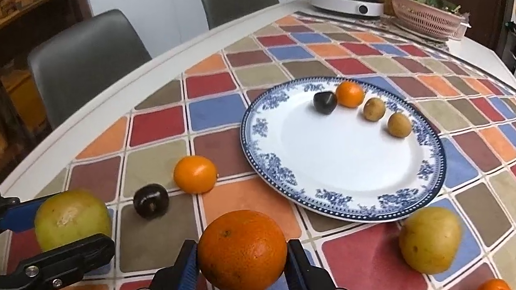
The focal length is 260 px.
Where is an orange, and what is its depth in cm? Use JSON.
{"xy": [241, 252], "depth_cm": 9.5}
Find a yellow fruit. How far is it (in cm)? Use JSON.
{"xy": [430, 237], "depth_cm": 12.8}
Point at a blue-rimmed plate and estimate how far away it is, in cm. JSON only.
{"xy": [337, 164], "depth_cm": 22.3}
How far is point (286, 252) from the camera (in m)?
0.107
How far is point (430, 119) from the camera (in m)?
0.263
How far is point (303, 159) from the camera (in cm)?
23.0
